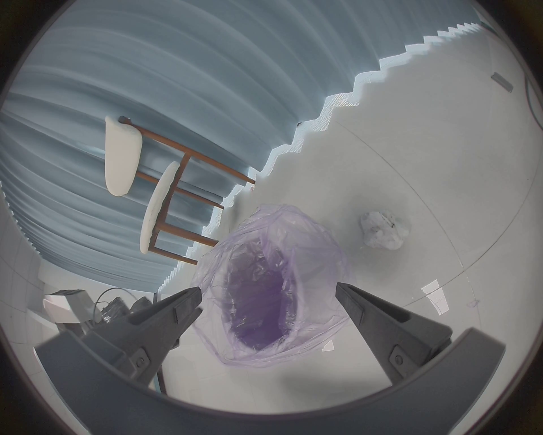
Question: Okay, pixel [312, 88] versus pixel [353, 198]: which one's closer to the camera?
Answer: pixel [353, 198]

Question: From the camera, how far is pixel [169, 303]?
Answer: 5.5 cm

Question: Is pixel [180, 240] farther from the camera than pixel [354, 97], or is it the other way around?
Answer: pixel [180, 240]

